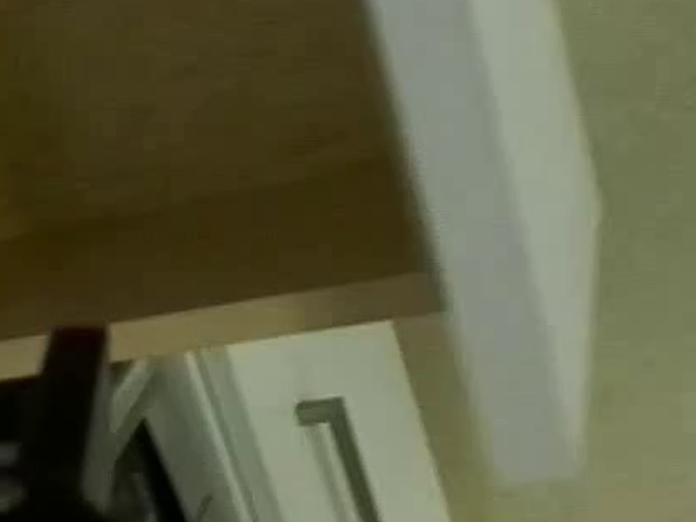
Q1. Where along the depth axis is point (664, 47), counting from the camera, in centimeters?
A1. about 108.8 centimeters

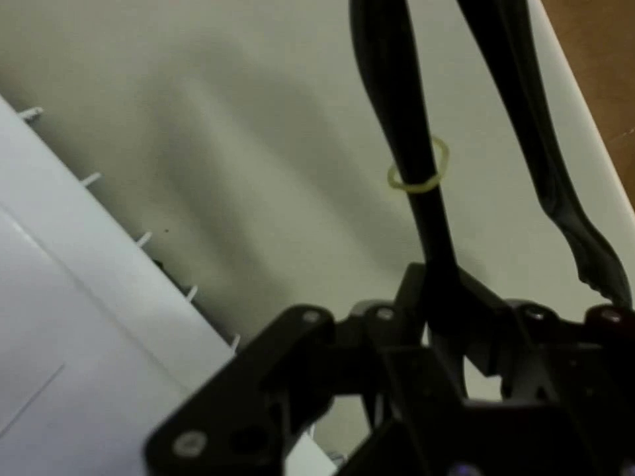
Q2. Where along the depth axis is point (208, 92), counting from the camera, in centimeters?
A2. about 21.2 centimeters

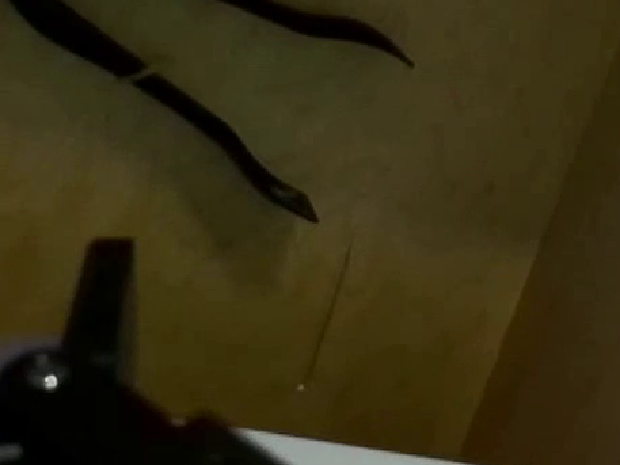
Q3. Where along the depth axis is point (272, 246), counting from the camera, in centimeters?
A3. about 39.6 centimeters

